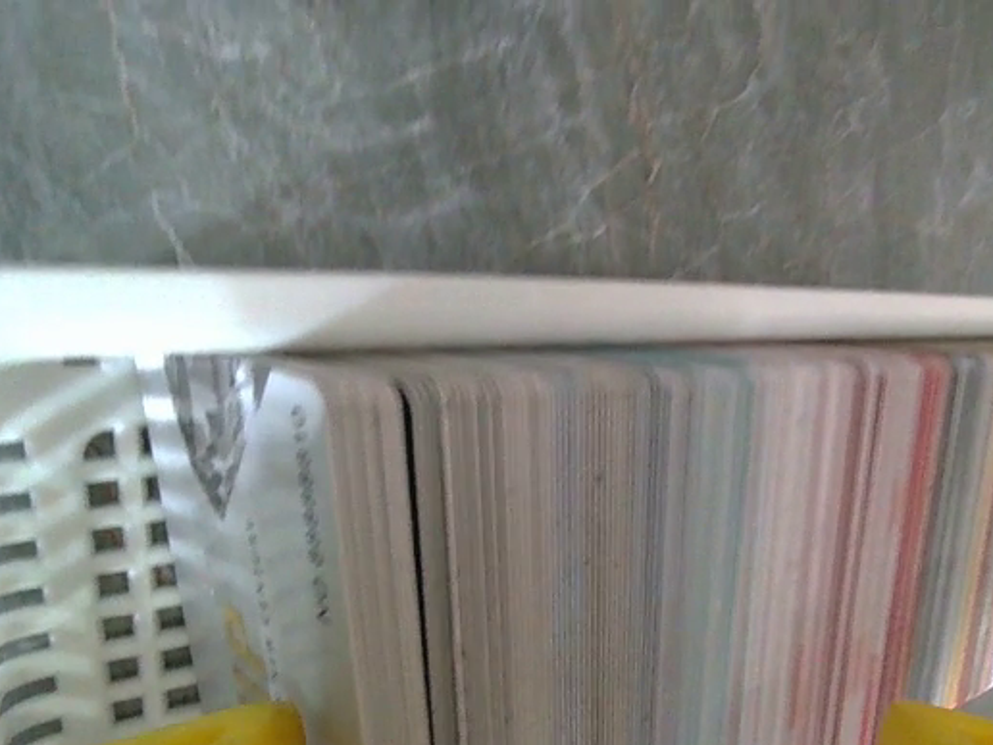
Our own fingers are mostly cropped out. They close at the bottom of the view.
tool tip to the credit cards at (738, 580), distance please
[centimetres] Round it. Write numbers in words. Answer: four centimetres
